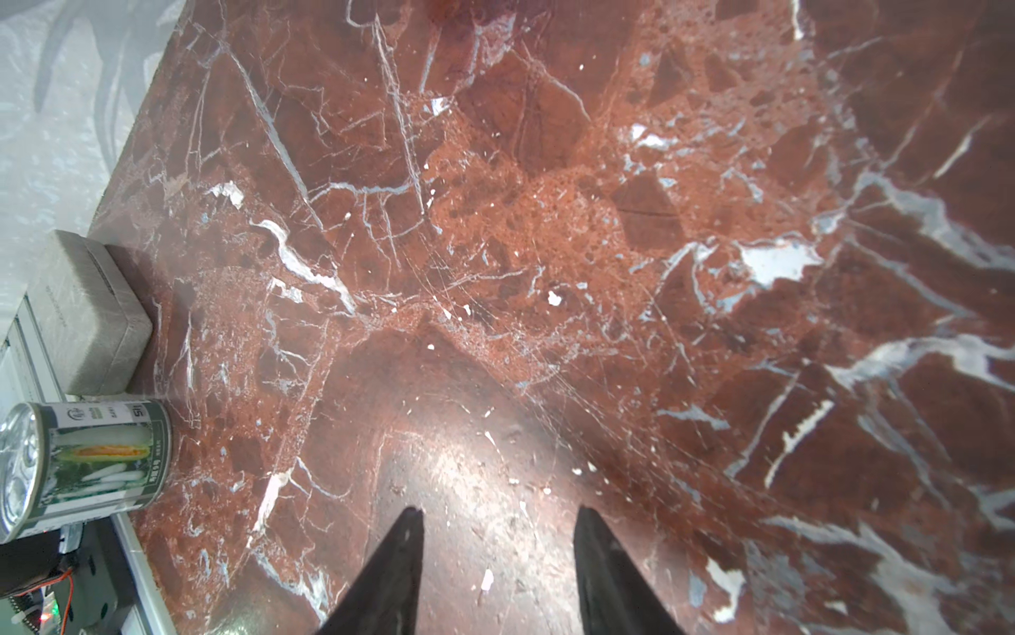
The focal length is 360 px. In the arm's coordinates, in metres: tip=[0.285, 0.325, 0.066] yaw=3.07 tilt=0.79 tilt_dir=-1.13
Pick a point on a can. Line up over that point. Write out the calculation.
Can: pixel (82, 455)
Spot straight below the gripper: (552, 479)
Offset right in the image ~ -0.282 m
Offset up in the image ~ -0.002 m
Image right, in the arm's axes = (cos(yaw), sin(yaw)) = (cos(3.07), sin(3.07)) = (-0.997, 0.072)
Image up, in the arm's axes = (-sin(yaw), cos(yaw)) = (-0.072, -0.997)
Move = offset right * image right + offset up * image up = -0.282 * (-0.997, 0.072) + (-0.002) * (-0.072, -0.997) = (0.281, -0.018) m
Goal = tip + move = (0.285, 0.325) + (0.281, -0.018) = (0.566, 0.307) m
Distance to move = sqrt(0.281**2 + (-0.018)**2) = 0.282 m
Lined up already (within 0.02 m)? 0.282 >= 0.02, so no
